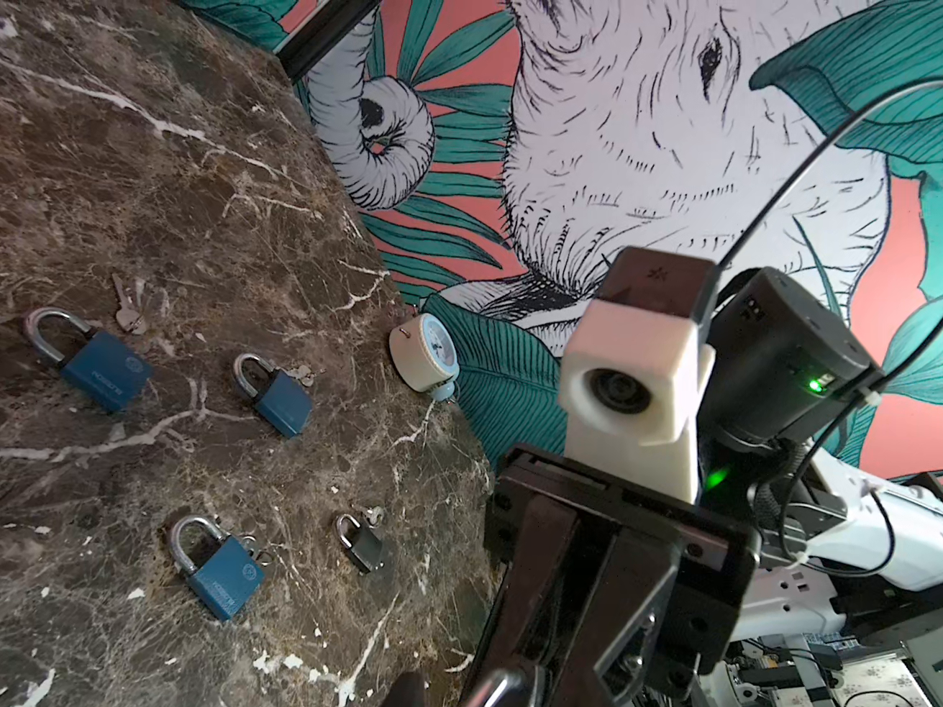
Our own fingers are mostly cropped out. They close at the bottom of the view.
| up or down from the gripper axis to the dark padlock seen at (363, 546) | Down |
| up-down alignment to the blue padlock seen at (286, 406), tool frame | 8.6 centimeters down |
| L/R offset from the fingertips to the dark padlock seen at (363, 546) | 10.8 centimeters left |
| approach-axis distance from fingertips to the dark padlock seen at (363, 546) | 27.3 centimeters |
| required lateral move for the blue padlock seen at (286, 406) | Left |
